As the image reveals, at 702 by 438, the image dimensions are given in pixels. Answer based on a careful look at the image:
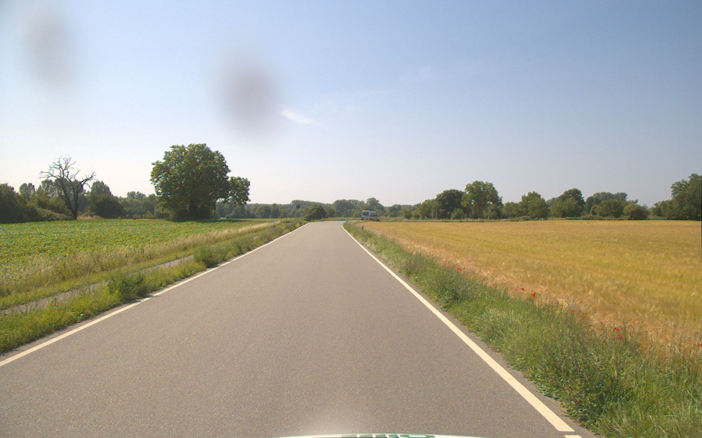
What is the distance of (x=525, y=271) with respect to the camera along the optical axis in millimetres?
17680

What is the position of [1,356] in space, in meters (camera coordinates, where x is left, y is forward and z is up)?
(4.06, 6.74, -1.54)

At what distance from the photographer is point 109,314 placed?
32.1 feet

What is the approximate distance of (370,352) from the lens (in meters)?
6.81

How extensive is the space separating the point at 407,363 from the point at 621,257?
896 inches

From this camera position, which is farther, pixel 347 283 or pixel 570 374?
pixel 347 283

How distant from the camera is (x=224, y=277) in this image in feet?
50.6

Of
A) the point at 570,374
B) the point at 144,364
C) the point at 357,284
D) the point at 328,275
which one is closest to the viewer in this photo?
the point at 570,374

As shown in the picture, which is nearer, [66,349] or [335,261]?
[66,349]

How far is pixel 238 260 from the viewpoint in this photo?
21436 millimetres

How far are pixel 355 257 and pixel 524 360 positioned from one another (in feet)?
57.0

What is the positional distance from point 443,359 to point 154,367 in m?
3.08

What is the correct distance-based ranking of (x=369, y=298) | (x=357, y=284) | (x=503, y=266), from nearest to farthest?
(x=369, y=298), (x=357, y=284), (x=503, y=266)

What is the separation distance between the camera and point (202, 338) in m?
7.54

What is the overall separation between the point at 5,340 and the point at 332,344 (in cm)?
387

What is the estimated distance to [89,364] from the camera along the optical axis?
6368 mm

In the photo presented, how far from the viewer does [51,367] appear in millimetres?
6314

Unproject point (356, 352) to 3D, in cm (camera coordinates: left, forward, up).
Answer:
(0, 687, -152)

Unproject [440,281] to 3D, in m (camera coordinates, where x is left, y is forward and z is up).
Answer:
(-1.64, 11.62, -1.24)

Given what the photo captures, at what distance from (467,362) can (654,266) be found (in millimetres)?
18305

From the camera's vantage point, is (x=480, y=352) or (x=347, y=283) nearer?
(x=480, y=352)

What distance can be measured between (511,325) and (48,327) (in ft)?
20.3

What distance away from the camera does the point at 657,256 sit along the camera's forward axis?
85.8 ft
